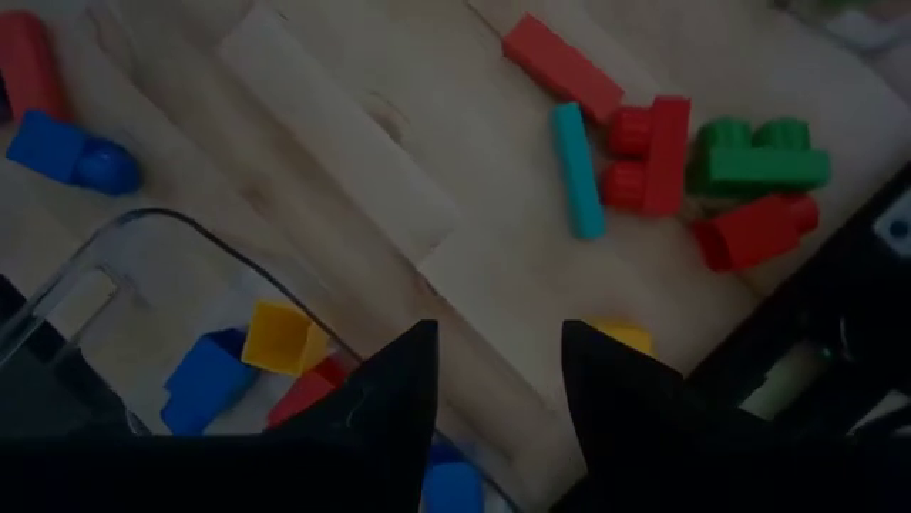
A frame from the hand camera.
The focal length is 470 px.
### Which is horizontally closer to the image's left edge, the blue block at 54,148 or the yellow block at 279,351?
the blue block

### If the blue block at 54,148 is nudged a bit to the left in the camera view, does the horizontal gap between it and the yellow block at 279,351 shrink?
no

### In standard image coordinates, where y grows downward, which of the blue block at 54,148 or the yellow block at 279,351 has the smaller y value?
the blue block

